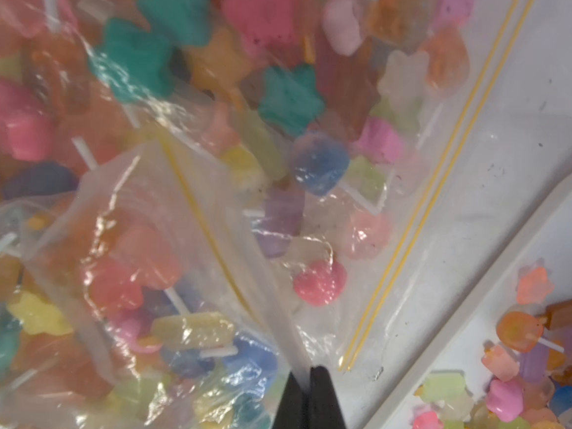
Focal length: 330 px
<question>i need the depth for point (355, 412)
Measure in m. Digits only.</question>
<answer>0.197</answer>
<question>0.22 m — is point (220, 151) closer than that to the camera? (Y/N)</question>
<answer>Y.</answer>
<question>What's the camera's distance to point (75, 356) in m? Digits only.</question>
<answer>0.133</answer>
